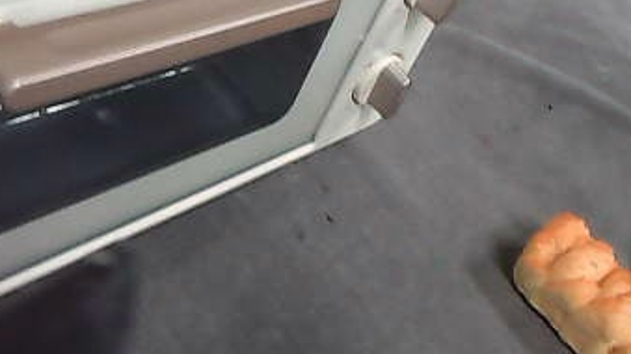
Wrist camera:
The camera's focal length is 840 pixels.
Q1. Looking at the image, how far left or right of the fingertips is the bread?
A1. 10.5 cm right.

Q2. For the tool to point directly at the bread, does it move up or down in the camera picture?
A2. Down.

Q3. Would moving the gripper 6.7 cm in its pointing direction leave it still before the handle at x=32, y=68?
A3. Yes.

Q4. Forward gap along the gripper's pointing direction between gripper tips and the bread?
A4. About 31.2 cm.

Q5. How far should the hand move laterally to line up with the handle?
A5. 10.2 cm left.

